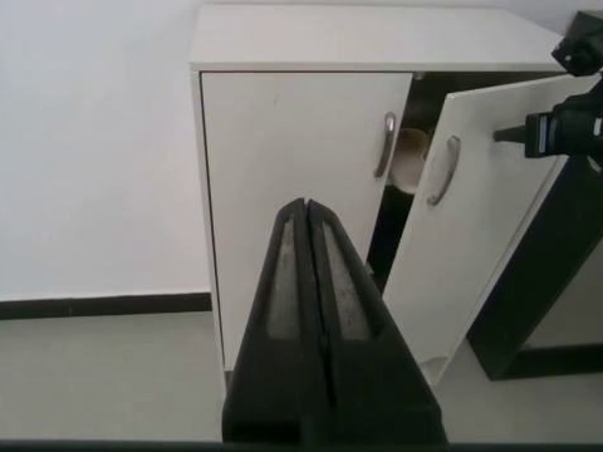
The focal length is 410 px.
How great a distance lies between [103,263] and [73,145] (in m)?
0.348

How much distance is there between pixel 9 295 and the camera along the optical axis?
1.049 m

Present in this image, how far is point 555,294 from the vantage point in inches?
34.65

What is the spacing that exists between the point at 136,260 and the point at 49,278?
0.244 m

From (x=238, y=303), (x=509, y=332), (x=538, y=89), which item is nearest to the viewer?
(x=538, y=89)

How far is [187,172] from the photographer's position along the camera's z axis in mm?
888

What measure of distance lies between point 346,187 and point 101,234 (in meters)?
0.667

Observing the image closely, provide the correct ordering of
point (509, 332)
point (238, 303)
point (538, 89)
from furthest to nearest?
point (509, 332)
point (238, 303)
point (538, 89)

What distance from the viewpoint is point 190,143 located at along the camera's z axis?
844 millimetres

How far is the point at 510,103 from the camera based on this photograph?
1.823 ft

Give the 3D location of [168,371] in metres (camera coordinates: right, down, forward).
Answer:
(-0.354, 0.386, 1.050)

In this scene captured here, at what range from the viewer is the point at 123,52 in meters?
0.711

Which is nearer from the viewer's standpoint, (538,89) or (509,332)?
(538,89)

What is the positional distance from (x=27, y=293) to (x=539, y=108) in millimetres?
1227

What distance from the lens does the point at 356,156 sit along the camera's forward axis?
576 millimetres

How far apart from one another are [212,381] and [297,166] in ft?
2.358

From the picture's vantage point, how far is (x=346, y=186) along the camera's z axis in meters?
0.608

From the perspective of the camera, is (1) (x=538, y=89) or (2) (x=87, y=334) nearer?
(1) (x=538, y=89)

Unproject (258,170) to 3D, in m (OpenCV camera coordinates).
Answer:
(-0.061, -0.076, 0.554)

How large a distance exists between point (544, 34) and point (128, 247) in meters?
0.955

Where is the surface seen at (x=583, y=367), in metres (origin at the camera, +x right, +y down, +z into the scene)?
(0.800, 0.403, 1.199)

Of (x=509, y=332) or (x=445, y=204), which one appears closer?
(x=445, y=204)

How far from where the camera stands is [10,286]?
1.031m
